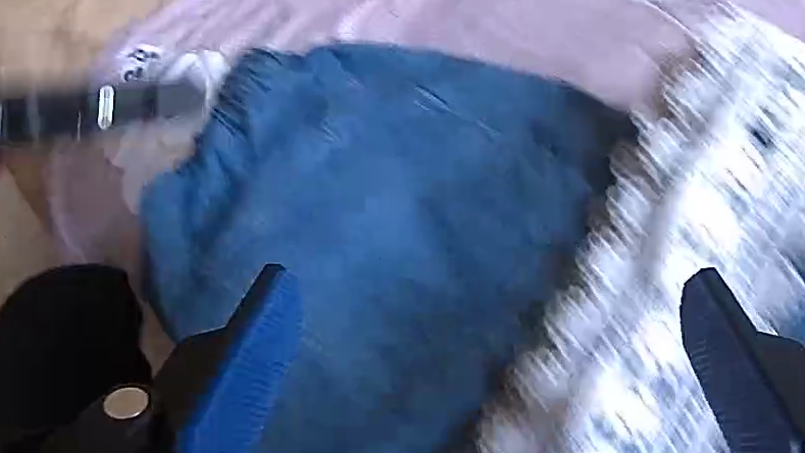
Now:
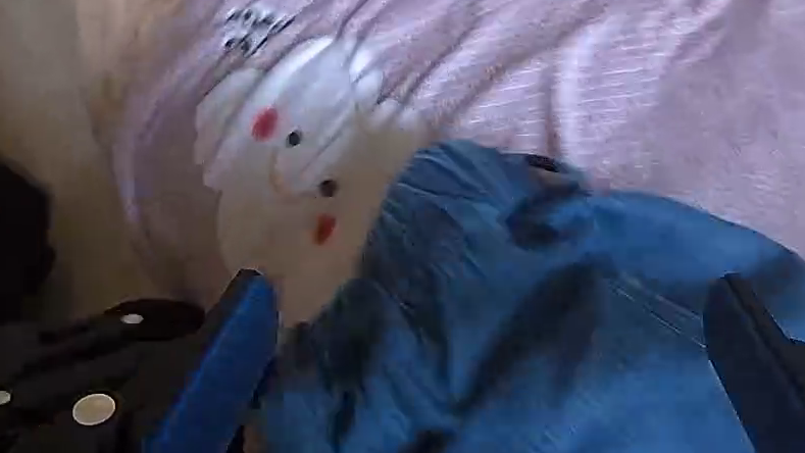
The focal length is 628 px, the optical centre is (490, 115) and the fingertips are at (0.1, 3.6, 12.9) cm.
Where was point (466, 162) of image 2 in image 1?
[264, 52]
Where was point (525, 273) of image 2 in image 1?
[292, 83]
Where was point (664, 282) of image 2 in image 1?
[377, 77]
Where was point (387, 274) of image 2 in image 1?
[217, 108]
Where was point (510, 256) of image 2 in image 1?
[283, 77]
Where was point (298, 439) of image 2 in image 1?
[167, 244]
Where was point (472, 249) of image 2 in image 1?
[263, 78]
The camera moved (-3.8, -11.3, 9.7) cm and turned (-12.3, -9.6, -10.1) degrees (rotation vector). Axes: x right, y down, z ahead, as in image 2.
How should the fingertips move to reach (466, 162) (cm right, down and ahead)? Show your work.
Same point in image 1: (264, 52)
Lens distortion: small
With the camera's turn undone = (264, 52) rotated by (12.3, 9.6, 10.1) degrees = (395, -114)
Shift in y = -114 - 162 = -276 px
Pixels from centre = -114 - 115 = -229 px
Depth = (focal length * move down - pixels from centre * move ahead) / shift = (628 * (-11.3) - (-229) * 9.7) / (-276) = (-7096.4 - (-2221.3)) / (-276) = -4875.1 / (-276) = 17.7 cm
Right of the camera = (x - centre x) * depth / focal length = (466 - 490) * 17.7 / 628 = -0.7 cm
Down from the camera = (y - centre y) * depth / focal length = (162 - 115) * 17.7 / 628 = 1.3 cm
From the fingertips = (right, down, depth) - fingertips = (-0.7, 1.3, 17.7) - (0.1, 3.6, 12.9) = (-0.8, -2.3, 4.8) cm
Between the fingers? no
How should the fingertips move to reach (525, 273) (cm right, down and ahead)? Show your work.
Same point in image 1: (292, 83)
Lens distortion: small
With the camera's turn undone = (292, 83) rotated by (12.3, 9.6, 10.1) degrees = (418, -77)
Shift in y = -77 - 273 = -350 px
Pixels from centre = -77 - 115 = -192 px
Depth = (focal length * move down - pixels from centre * move ahead) / shift = (628 * (-11.3) - (-192) * 9.7) / (-350) = (-7096.4 - (-1862.4)) / (-350) = -5234 / (-350) = 15.0 cm
Right of the camera = (x - centre x) * depth / focal length = (525 - 490) * 15.0 / 628 = 0.8 cm
Down from the camera = (y - centre y) * depth / focal length = (273 - 115) * 15.0 / 628 = 3.8 cm
From the fingertips = (right, down, depth) - fingertips = (0.8, 3.8, 15.0) - (0.1, 3.6, 12.9) = (0.7, 0.2, 2.1) cm
Between the fingers? no
